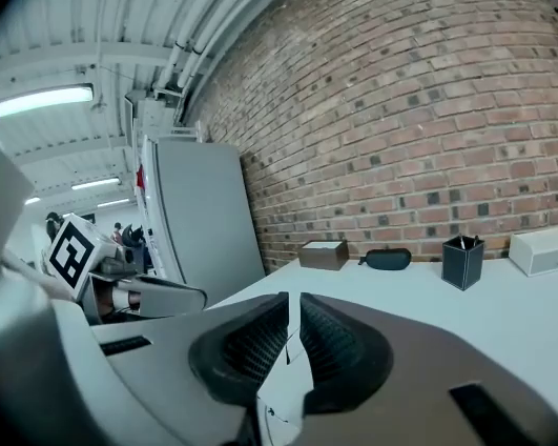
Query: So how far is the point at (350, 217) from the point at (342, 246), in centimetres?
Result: 13.2 centimetres
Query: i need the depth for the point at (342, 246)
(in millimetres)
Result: 636 millimetres
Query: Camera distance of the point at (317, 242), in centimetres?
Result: 76.0 centimetres
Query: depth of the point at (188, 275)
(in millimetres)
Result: 732 millimetres
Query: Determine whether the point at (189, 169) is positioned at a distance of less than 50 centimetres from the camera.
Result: no
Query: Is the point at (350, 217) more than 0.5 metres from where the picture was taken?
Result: yes
